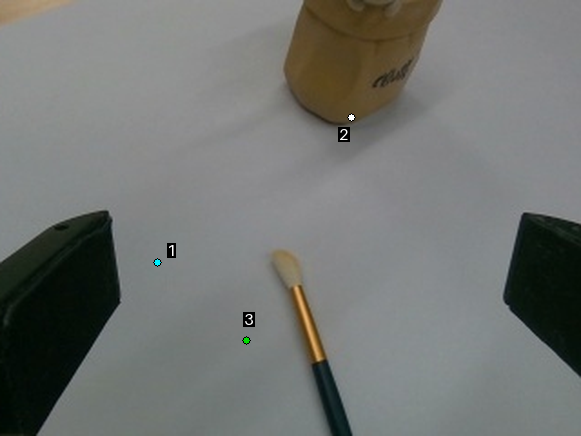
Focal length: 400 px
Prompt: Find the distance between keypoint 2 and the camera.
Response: 24.5 cm

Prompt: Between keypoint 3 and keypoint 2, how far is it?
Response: 14.8 cm

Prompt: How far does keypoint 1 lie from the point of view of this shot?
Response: 19.1 cm

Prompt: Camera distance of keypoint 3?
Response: 17.6 cm

